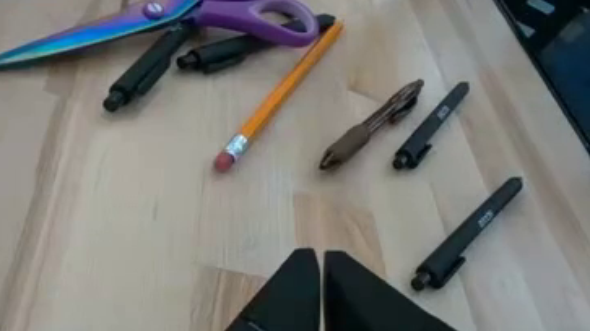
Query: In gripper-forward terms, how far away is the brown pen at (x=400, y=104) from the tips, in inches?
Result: Approximately 8.5 inches.
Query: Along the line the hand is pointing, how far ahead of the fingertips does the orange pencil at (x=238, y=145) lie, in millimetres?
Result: About 125 millimetres, forward only.
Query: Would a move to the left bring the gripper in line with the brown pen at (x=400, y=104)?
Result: no
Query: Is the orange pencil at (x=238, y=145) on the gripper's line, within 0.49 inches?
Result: no
